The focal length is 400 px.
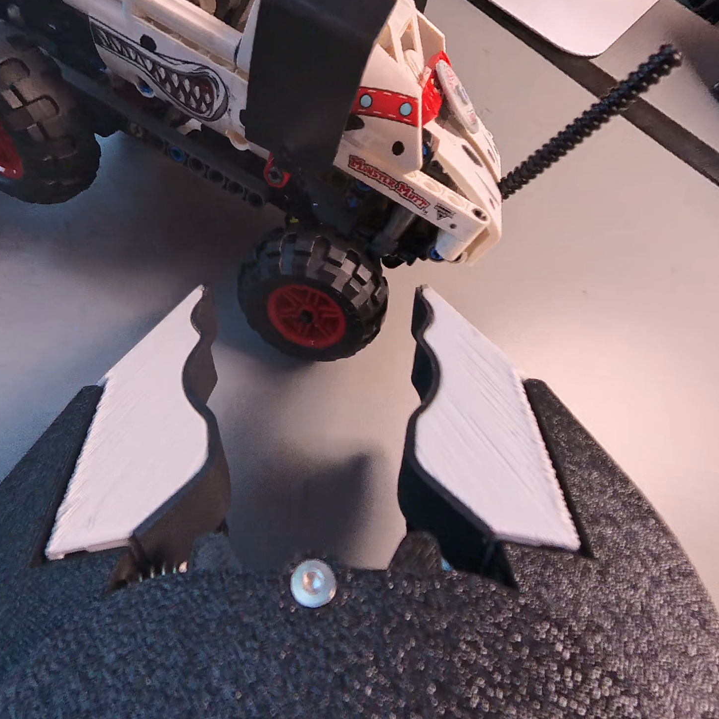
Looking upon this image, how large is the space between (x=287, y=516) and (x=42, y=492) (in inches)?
3.78

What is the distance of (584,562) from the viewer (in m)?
0.065

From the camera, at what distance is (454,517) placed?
70 mm

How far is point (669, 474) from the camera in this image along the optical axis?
0.637 ft

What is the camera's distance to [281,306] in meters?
0.136

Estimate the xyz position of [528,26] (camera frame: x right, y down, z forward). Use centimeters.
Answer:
(11.9, -23.8, 28.0)

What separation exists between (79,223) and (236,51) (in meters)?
0.115

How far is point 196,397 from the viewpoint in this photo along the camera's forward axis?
0.091 metres

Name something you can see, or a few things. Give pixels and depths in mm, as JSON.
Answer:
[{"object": "white lego monster truck", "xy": [161, 21], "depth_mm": 95}]

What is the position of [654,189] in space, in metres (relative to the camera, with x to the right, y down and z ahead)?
(0.177, -0.105, 0.256)

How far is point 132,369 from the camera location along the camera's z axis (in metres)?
0.088

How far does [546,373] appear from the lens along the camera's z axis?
7.70 inches

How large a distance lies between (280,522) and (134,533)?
94 millimetres

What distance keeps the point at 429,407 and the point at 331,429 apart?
0.083 m

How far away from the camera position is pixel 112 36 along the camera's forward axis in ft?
0.329
